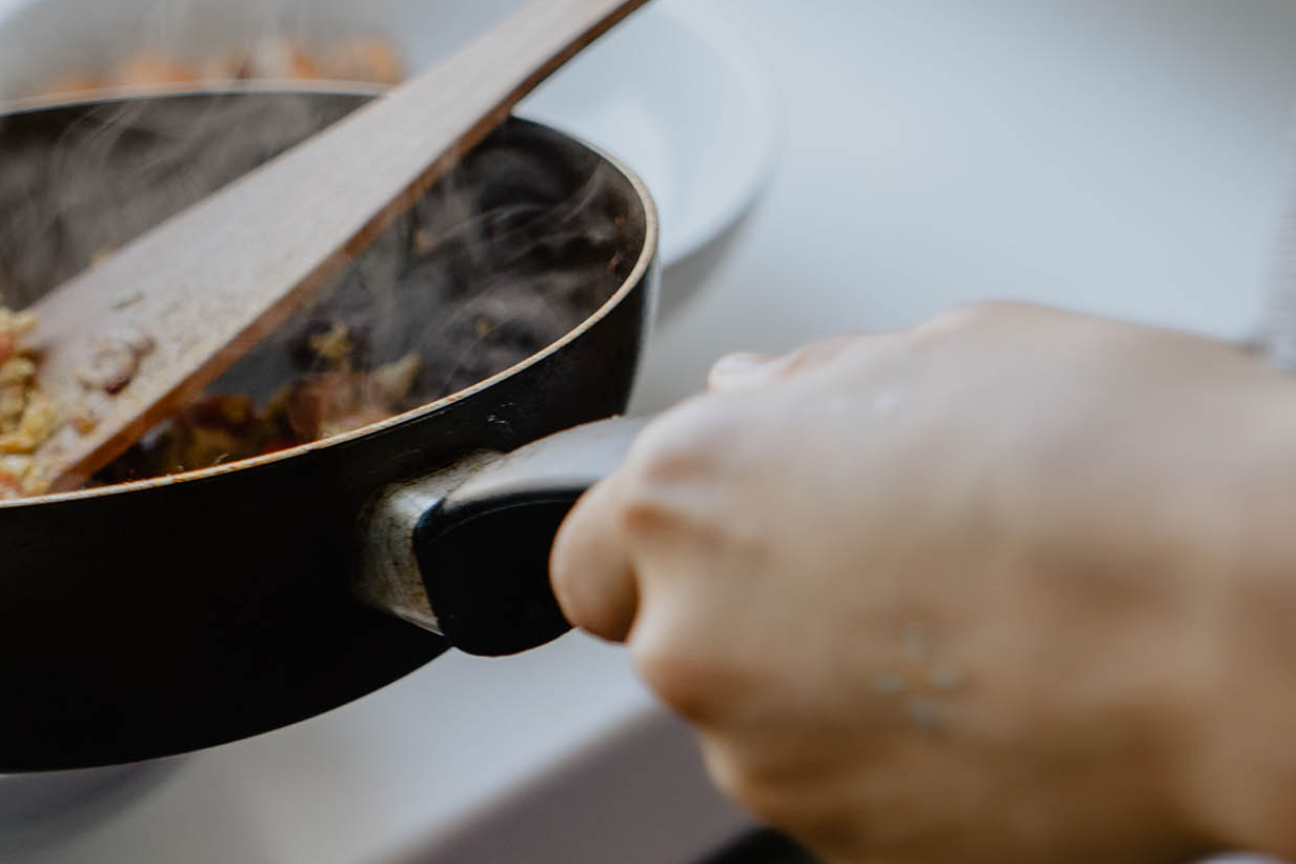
From the camera, how far is the white bowl @ (425, 14)? I need it in m. Leave out the unit. 0.728
Under 0.26 m from the camera, the surface at (214, 776)? (yes/no) No.
camera-to-surface at (1101, 191) minus camera-to-surface at (1065, 681)? I need it in m. Leave out the unit. 0.346
Going by depth from the camera, is the wooden spatula @ (350, 183) the nearer one relative to the black frying pan @ (139, 551)? (yes/no) No.
Tell me the distance from the viewpoint to the surface at (1242, 453). I need it in m. Leave out the unit. 0.359
Between the white bowl @ (425, 14) and the wooden spatula @ (350, 183), how far is it? I need it in m. Leave out the unit. 0.230
